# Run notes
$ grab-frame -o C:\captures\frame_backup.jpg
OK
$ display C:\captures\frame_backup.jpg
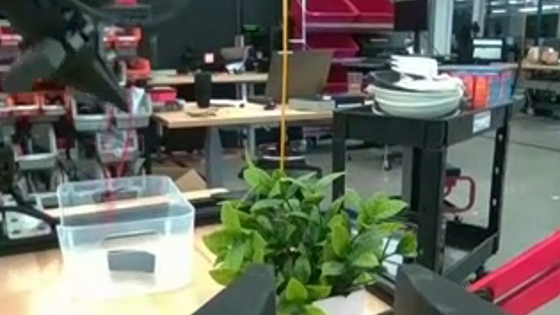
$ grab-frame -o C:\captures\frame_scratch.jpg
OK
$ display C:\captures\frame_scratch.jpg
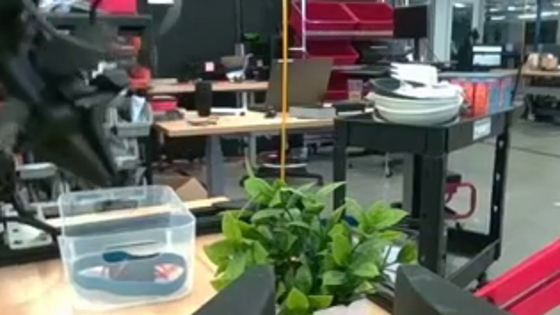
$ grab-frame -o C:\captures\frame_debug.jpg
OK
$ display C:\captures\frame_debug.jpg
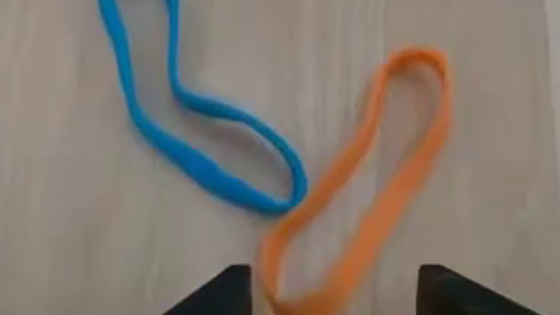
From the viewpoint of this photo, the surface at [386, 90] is 14 centimetres away.
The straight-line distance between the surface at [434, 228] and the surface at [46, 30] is 10 centimetres.
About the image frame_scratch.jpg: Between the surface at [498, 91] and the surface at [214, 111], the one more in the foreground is the surface at [498, 91].
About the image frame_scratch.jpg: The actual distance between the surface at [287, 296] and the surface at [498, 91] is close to 213 centimetres.
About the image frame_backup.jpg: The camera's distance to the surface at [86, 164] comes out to 225 centimetres.
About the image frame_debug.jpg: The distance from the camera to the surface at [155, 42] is 14 centimetres.
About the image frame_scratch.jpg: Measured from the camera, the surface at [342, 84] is 312 centimetres away.
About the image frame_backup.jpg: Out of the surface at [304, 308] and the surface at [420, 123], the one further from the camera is the surface at [420, 123].
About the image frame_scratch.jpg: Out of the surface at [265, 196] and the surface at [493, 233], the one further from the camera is the surface at [493, 233].
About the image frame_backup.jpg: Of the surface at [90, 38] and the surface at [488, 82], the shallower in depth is the surface at [90, 38].
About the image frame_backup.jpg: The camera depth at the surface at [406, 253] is 41 centimetres.
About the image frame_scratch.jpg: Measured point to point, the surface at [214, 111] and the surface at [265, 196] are 235 centimetres apart.
